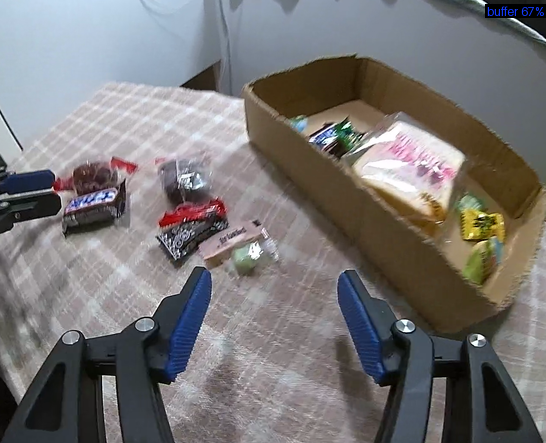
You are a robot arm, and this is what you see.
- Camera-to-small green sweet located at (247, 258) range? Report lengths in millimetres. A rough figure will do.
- 177 mm
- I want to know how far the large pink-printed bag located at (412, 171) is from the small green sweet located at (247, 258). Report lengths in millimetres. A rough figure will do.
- 136 mm
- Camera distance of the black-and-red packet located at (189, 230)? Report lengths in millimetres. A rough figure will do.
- 188 mm
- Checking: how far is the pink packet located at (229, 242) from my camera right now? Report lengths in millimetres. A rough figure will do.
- 182 mm
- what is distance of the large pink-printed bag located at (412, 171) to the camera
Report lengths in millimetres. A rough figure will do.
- 176 mm
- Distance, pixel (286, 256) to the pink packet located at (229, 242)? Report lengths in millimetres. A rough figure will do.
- 40 mm
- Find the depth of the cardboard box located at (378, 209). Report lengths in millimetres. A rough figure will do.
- 136 mm
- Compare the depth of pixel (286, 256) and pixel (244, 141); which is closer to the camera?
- pixel (286, 256)
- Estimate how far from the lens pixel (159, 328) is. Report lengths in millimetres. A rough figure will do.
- 74 mm
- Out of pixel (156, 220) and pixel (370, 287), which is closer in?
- pixel (370, 287)
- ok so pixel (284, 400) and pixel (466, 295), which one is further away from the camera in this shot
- pixel (284, 400)
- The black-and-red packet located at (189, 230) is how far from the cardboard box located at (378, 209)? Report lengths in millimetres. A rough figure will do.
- 131 mm
